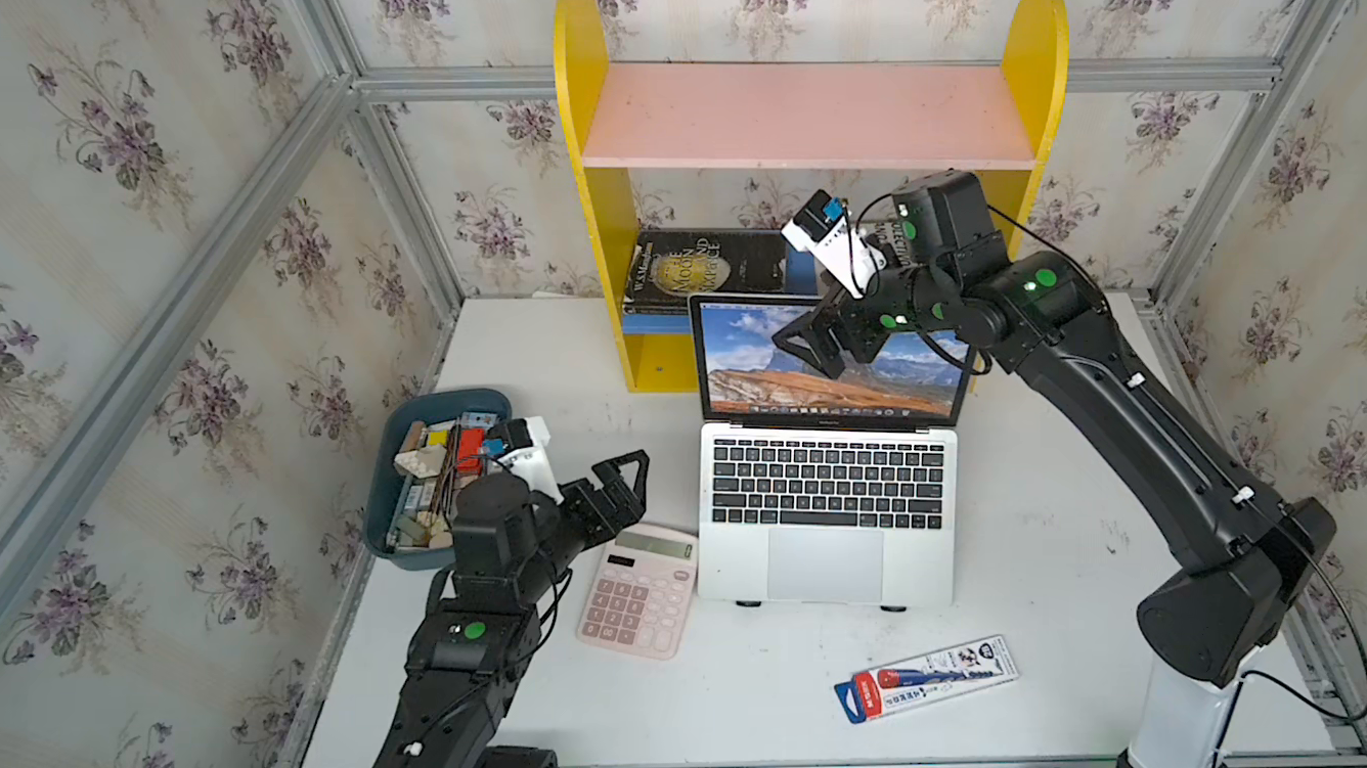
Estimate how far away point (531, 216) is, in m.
1.143
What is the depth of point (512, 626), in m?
0.576
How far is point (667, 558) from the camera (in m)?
0.909
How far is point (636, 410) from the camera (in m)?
1.087
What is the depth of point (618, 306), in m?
0.982
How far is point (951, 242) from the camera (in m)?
0.568
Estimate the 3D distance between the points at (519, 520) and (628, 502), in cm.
12.4
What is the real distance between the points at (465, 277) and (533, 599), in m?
0.761
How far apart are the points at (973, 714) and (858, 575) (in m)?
0.192
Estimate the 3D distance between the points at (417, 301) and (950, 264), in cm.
92.9
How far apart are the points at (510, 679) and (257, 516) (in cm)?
44.9
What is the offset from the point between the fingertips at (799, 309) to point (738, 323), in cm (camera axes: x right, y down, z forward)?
-6.3, 1.3, 2.2
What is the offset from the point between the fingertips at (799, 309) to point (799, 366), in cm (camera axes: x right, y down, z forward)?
0.1, 5.7, 7.0
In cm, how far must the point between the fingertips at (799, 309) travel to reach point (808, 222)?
13.8
